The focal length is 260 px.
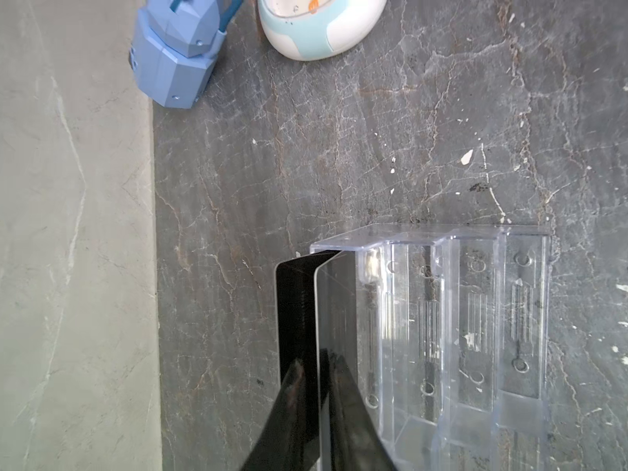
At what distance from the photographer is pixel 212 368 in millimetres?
310

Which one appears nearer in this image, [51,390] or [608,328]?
[608,328]

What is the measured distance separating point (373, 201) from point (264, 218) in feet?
0.346

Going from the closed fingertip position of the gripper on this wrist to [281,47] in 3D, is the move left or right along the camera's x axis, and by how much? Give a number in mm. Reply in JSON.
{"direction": "left", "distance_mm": 25}

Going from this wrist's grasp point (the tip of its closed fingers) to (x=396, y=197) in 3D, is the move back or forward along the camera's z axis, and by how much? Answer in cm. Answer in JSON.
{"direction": "forward", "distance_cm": 9.2}

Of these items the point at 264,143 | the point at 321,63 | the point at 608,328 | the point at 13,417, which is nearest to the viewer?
the point at 608,328

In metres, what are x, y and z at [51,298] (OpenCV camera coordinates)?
(-0.279, 0.062, 0.286)

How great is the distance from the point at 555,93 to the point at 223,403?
0.382 m

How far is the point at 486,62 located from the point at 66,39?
39.1cm

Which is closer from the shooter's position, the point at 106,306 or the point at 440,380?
the point at 440,380

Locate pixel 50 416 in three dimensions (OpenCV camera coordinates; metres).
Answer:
(-0.288, 0.184, 0.300)

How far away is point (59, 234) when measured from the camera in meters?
0.285

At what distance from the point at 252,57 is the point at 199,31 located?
0.053 metres

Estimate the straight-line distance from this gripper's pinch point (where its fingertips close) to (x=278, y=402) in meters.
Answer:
0.023

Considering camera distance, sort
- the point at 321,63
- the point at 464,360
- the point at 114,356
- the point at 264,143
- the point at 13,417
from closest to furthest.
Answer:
the point at 464,360 → the point at 321,63 → the point at 264,143 → the point at 13,417 → the point at 114,356

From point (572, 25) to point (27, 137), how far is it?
43.4cm

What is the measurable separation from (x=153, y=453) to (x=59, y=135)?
0.409 metres

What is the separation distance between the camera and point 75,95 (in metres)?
0.279

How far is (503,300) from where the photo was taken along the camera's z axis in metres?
0.165

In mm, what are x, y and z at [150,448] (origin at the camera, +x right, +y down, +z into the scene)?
(-234, 284, 393)

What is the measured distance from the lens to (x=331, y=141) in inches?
8.19

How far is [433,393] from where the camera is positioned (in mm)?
192

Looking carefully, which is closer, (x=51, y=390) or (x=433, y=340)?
(x=433, y=340)

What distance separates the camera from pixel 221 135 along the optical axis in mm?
264

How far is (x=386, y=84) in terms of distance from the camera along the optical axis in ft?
0.600

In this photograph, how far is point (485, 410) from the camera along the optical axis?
0.177 meters

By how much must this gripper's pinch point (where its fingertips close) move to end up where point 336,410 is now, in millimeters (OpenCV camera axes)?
(6, -4, -26)
